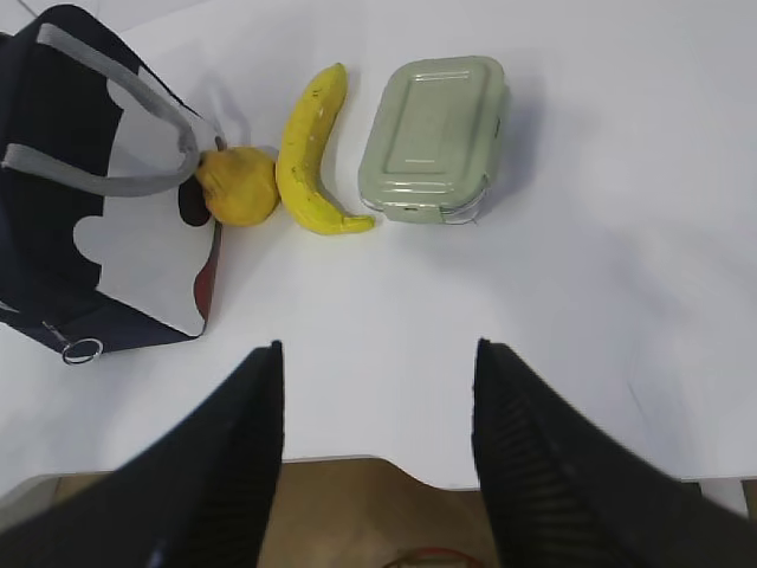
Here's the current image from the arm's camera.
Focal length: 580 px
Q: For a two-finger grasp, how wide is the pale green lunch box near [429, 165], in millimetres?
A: It's about 102mm across.
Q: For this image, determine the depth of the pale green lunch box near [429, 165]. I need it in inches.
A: It's about 17.0in away.
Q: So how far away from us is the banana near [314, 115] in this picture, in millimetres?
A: About 536mm from the camera.
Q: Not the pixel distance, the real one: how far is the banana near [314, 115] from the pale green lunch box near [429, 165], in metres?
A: 0.156m
